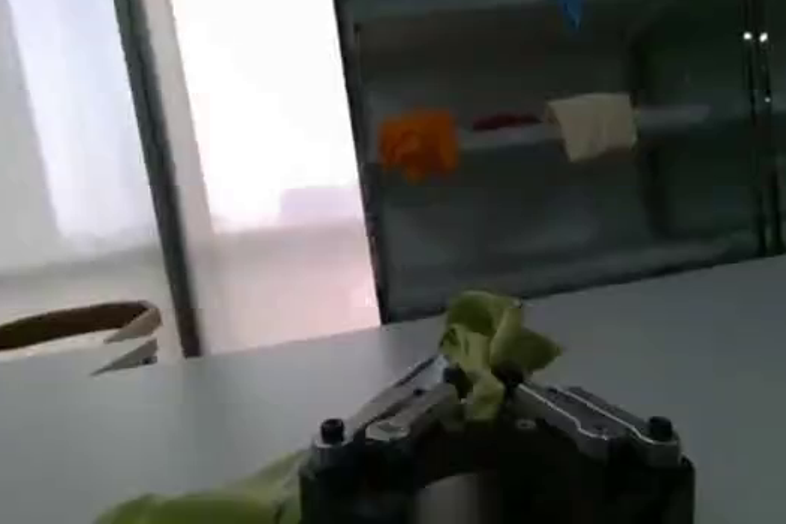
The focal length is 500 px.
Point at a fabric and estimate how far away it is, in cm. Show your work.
Position in the image: (593, 117)
Endpoints: (587, 95), (600, 155)
Size in the image = √((600 − 587)² + (155 − 95)²) = 61 px
Real size ≈ 15.3 cm
Distance = focal length × real size ÷ size in the image = 500 × 15.3 ÷ 61 = 125.4 cm
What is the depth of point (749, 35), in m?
1.15
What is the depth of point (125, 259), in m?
1.69
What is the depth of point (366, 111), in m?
1.53
